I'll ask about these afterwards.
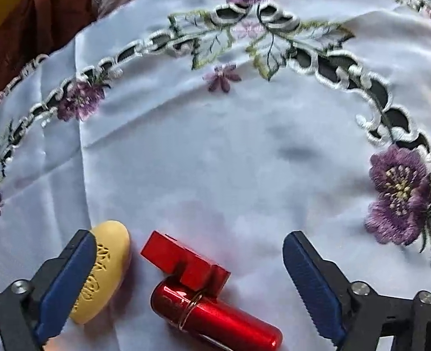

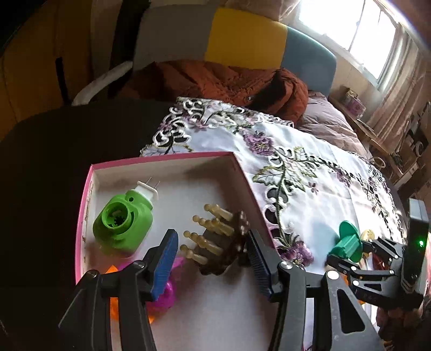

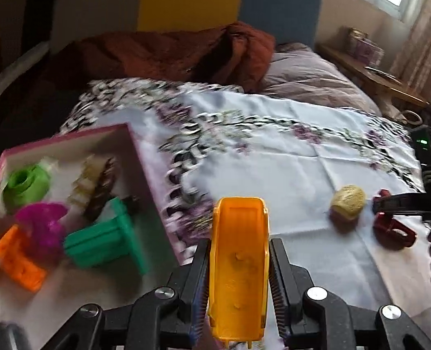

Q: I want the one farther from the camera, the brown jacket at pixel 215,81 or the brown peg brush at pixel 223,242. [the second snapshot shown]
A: brown jacket
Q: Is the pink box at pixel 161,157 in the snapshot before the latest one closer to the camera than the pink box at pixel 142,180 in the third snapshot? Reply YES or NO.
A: YES
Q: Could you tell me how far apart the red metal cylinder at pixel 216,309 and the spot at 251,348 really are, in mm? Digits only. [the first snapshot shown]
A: 27
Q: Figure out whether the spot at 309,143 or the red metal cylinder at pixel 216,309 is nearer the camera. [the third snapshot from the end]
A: red metal cylinder at pixel 216,309
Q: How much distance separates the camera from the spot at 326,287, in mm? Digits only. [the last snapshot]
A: 216
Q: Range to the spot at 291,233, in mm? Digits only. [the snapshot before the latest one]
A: 192
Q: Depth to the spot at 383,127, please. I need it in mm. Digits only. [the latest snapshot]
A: 553
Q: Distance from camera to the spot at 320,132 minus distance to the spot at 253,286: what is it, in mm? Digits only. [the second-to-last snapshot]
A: 341
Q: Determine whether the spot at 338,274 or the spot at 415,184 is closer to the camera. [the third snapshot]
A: spot at 338,274
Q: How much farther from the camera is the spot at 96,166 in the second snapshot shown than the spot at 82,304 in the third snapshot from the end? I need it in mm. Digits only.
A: 35
